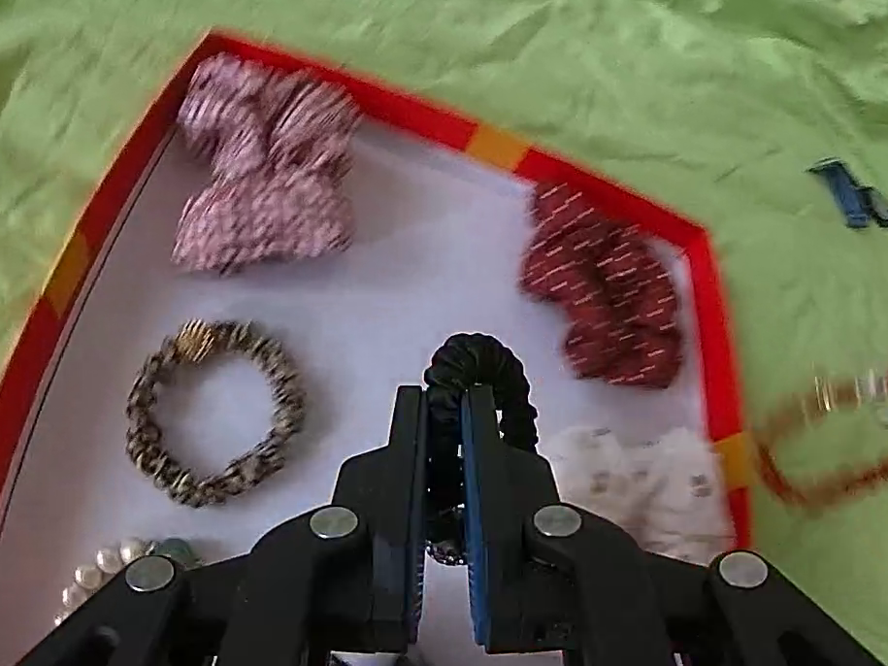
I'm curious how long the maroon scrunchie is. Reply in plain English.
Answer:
Estimated 10.1 cm.
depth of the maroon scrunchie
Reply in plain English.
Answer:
Approximately 21.9 cm.
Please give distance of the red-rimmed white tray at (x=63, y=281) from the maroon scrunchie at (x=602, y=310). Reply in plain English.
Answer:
Roughly 18.9 cm.
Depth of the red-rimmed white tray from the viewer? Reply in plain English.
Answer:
Approximately 16.1 cm.
